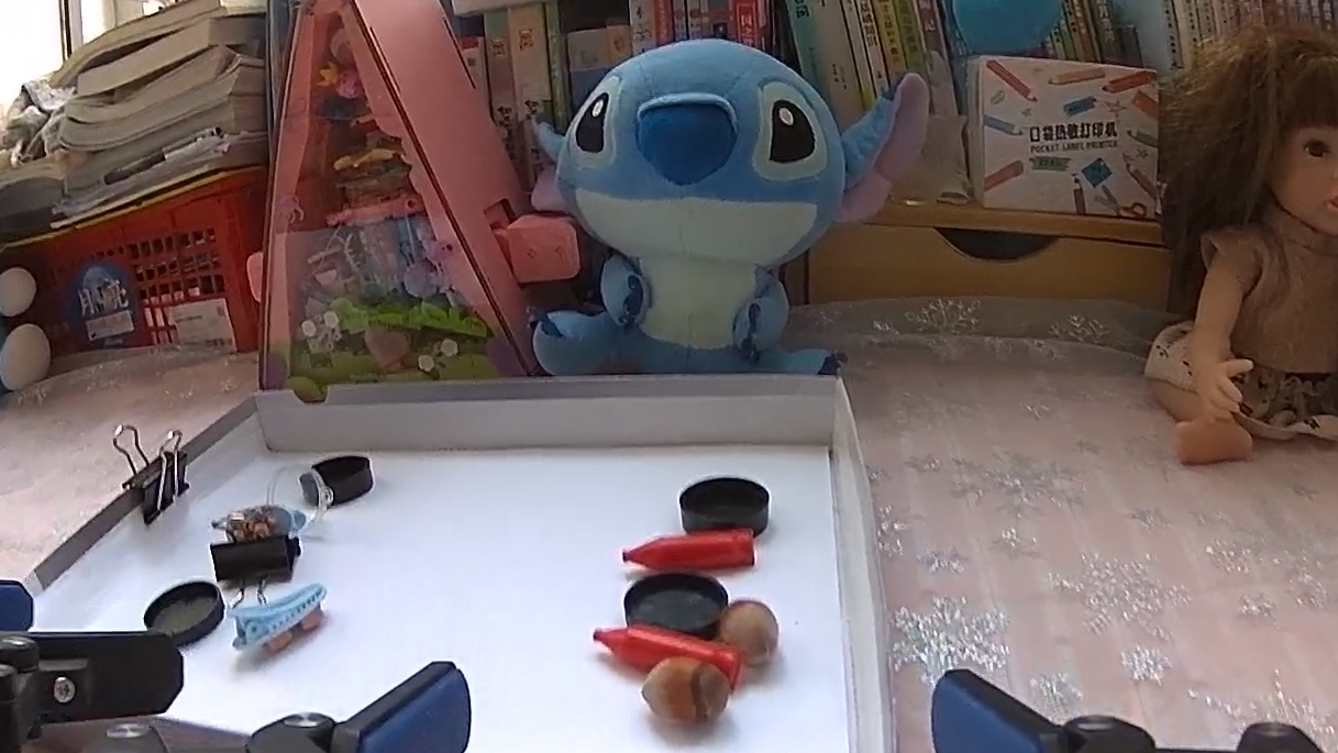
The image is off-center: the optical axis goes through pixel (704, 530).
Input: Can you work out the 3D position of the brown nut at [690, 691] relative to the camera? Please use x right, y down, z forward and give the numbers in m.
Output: -0.005, 0.058, 0.217
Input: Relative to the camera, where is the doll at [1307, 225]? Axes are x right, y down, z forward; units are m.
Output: 0.317, -0.132, 0.333
